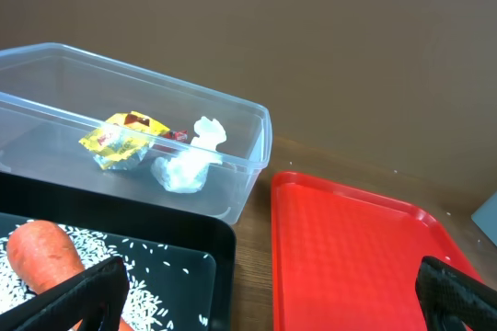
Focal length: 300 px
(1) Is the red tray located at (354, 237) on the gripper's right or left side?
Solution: right
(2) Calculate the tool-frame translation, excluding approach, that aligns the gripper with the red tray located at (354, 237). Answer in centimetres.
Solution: 11.2 centimetres to the right, 20.0 centimetres down
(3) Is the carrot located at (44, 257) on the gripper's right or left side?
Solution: left
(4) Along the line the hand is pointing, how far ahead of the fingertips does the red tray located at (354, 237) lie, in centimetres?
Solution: roughly 26.0 centimetres
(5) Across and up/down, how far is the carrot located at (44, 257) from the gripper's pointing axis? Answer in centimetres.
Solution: 16.5 centimetres to the left, 8.1 centimetres down
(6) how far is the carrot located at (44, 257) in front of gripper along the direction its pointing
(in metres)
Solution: roughly 0.091 metres
